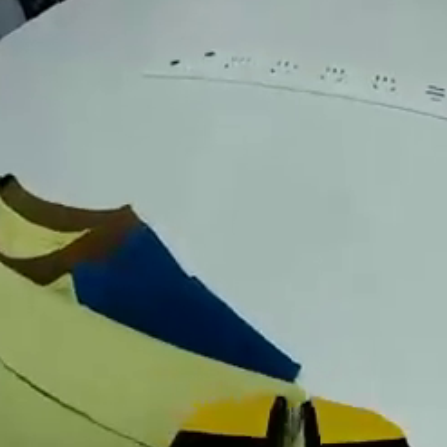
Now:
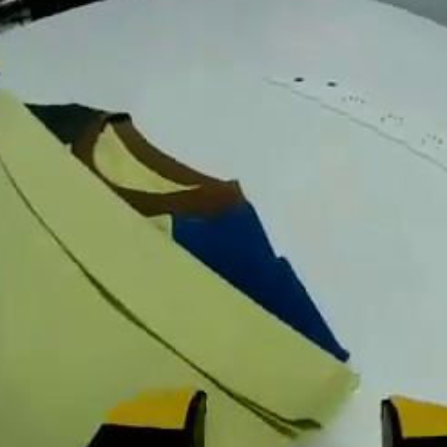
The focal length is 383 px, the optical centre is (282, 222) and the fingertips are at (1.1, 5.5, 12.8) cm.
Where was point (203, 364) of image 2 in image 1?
[130, 431]
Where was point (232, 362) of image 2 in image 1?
[159, 419]
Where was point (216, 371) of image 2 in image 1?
[144, 435]
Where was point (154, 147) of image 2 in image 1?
[42, 200]
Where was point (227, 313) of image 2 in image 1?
[143, 366]
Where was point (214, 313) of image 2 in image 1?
[137, 369]
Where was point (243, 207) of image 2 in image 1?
[140, 232]
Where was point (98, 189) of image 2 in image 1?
out of view
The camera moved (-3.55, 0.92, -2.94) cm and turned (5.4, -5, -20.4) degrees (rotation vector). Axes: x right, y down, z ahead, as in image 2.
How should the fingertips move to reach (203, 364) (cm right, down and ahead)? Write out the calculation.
In image 1: (130, 431)
Lens distortion: too large to triangulate
Estimated depth ≈ 15.1 cm
Right of the camera ≈ -3.3 cm
Down from the camera ≈ 6.0 cm
Offset = (right, down, depth) - fingertips = (-3.3, 6.0, 15.1) - (1.1, 5.5, 12.8) = (-4.4, 0.5, 2.3) cm
Would closing now pinch that exact spot? no
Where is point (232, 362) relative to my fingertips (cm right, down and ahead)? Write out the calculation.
In image 1: (159, 419)
Lens distortion: too large to triangulate
Estimated depth ≈ 15.3 cm
Right of the camera ≈ -2.1 cm
Down from the camera ≈ 5.9 cm
Offset = (right, down, depth) - fingertips = (-2.1, 5.9, 15.3) - (1.1, 5.5, 12.8) = (-3.2, 0.4, 2.5) cm
Would closing now pinch that exact spot? no
